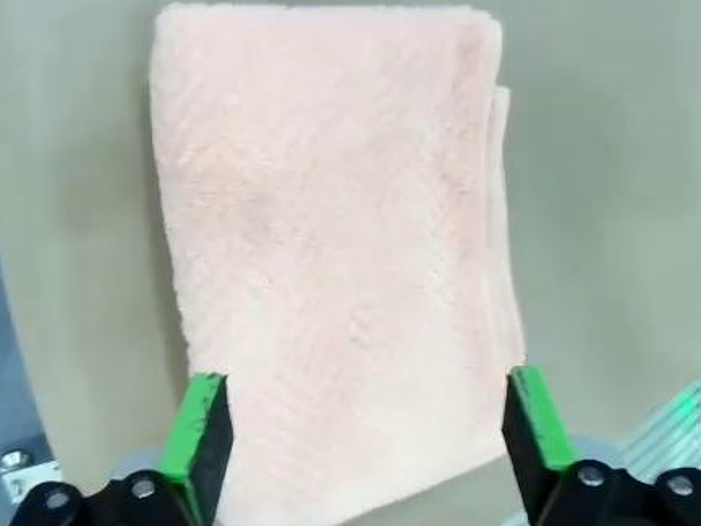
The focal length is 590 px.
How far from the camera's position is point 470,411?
338 millimetres

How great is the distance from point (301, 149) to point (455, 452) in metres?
0.195

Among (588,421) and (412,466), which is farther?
(588,421)

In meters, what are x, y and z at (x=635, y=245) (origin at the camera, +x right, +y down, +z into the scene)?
(0.267, -0.014, 0.510)

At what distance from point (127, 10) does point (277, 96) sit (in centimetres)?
10.1

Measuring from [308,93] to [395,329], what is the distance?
0.131 metres

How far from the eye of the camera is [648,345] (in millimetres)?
526

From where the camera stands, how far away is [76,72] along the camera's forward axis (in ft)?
0.870

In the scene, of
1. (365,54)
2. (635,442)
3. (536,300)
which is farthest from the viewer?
(635,442)

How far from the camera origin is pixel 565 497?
0.095 metres

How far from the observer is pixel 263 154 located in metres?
0.267

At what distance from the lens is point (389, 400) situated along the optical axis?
1.028 feet

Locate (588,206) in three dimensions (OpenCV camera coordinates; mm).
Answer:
(201, -47, 469)

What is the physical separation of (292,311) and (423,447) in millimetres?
113

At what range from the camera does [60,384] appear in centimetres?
26.8

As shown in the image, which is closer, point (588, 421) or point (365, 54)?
point (365, 54)

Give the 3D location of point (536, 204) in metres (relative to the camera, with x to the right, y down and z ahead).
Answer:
(0.142, -0.044, 0.434)

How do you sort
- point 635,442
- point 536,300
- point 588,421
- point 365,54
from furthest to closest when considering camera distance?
1. point 635,442
2. point 588,421
3. point 536,300
4. point 365,54

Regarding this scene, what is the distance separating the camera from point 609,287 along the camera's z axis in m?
0.486

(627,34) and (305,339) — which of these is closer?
(305,339)

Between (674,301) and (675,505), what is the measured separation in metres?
0.541

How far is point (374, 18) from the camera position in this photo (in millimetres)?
280

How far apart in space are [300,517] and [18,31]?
0.287 meters
